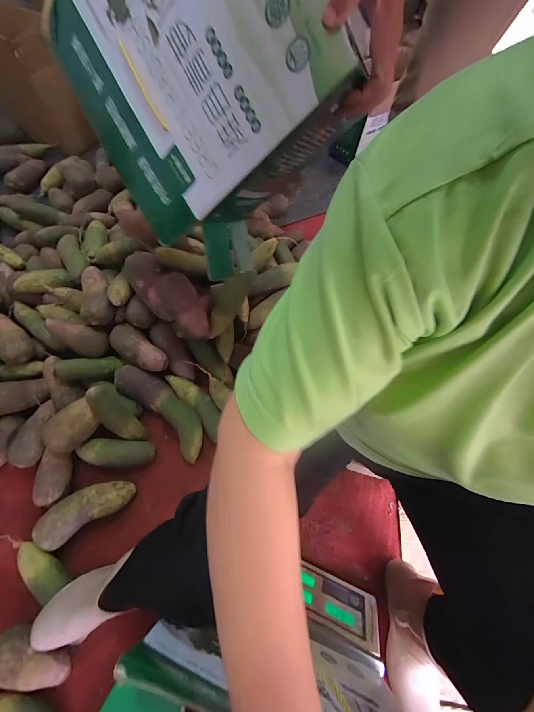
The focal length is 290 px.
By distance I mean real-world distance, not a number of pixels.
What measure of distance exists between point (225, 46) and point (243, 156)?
4.19 inches

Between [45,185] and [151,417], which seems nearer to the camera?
[151,417]

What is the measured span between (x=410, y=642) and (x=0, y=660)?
71.1 cm

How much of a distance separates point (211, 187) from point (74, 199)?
0.92 m

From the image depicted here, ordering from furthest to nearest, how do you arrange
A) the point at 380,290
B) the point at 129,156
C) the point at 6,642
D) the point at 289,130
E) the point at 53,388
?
1. the point at 53,388
2. the point at 6,642
3. the point at 129,156
4. the point at 289,130
5. the point at 380,290

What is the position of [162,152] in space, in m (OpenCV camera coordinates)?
(-0.153, -0.297, 0.418)

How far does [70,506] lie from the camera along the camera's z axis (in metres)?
0.60

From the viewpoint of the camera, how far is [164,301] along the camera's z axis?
67.3 centimetres

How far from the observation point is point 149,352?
70.1cm

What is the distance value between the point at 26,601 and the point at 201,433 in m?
0.48

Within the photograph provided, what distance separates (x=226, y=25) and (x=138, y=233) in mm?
422

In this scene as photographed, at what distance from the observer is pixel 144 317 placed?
731 mm

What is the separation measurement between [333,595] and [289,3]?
2.912 feet

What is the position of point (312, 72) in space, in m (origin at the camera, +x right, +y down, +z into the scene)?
(0.048, -0.299, 0.302)

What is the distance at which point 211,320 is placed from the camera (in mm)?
697

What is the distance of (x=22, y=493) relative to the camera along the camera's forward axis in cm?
68.7

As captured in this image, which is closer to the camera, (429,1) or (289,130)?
(289,130)

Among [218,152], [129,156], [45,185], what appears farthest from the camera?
[45,185]

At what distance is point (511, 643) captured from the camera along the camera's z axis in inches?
16.18

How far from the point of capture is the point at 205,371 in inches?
29.11

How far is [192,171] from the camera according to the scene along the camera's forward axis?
1.365 ft

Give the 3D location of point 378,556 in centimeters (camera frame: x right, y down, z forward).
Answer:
(24.8, 44.4, 63.5)
